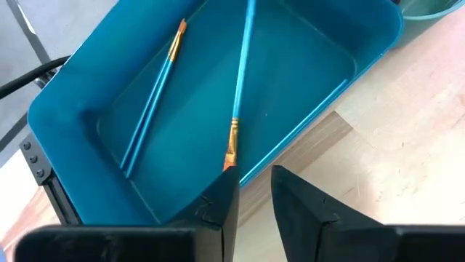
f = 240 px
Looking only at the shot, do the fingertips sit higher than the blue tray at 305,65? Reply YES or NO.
NO
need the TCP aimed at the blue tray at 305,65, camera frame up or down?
up
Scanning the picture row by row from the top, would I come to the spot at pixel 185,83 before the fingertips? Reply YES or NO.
YES
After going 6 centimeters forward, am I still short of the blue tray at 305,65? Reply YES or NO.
YES
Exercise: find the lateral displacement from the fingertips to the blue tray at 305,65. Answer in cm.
5.4 right
